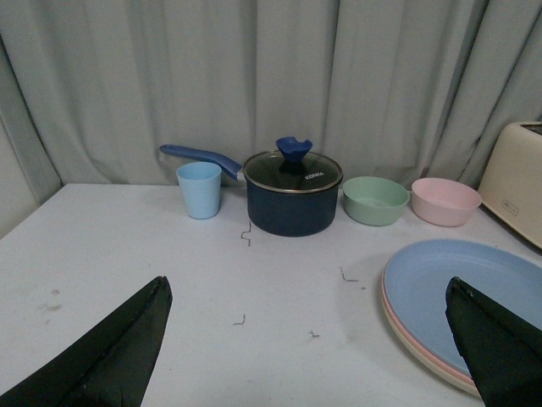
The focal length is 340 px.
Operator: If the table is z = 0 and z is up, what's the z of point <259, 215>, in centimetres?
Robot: 3.2cm
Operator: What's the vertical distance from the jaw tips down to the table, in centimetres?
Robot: 25.7cm
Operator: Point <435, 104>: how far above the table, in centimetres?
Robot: 18.8cm
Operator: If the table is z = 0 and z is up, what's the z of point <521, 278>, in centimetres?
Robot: 2.0cm
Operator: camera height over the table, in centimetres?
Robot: 32.7cm
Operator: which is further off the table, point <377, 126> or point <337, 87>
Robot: Point <337, 87>
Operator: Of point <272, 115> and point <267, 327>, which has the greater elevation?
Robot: Point <272, 115>
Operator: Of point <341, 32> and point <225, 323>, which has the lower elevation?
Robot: Point <225, 323>
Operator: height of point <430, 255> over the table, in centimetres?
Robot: 2.1cm
